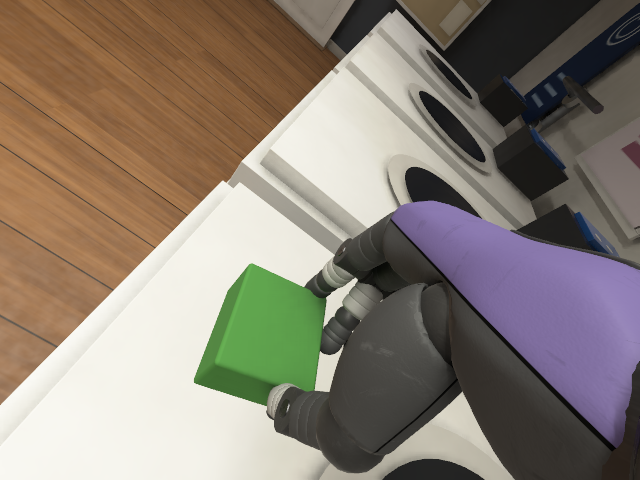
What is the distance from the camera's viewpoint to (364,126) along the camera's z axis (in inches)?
40.39

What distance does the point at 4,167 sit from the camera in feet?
3.932

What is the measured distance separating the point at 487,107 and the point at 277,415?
2.997 meters

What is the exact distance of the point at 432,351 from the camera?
0.248ft

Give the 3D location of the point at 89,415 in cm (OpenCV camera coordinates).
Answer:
(-21.4, 16.3, 30.5)

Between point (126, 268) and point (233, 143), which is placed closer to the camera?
point (126, 268)

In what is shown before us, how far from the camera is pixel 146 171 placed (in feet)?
5.065

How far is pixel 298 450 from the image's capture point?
40.0 centimetres

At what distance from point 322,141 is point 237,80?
191.9cm

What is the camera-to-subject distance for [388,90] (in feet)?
4.481

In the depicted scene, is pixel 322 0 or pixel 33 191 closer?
pixel 33 191

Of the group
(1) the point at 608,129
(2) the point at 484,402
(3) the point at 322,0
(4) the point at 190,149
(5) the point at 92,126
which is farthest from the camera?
(3) the point at 322,0

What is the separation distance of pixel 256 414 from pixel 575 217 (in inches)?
51.52

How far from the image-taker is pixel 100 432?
0.995 ft

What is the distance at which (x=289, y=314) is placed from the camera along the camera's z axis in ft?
0.558

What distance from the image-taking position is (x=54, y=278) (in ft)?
3.653

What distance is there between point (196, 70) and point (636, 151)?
2.542 meters

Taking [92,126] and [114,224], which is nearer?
[114,224]

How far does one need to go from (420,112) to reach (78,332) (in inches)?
58.55

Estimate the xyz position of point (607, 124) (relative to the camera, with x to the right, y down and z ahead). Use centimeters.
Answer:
(175.0, -70.3, 199.7)

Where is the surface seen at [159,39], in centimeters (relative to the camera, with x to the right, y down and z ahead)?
(-103.1, -128.8, 210.8)

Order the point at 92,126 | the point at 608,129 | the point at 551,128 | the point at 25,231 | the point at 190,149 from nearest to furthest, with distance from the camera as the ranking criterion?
the point at 25,231 < the point at 92,126 < the point at 190,149 < the point at 608,129 < the point at 551,128

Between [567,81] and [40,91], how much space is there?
2955mm
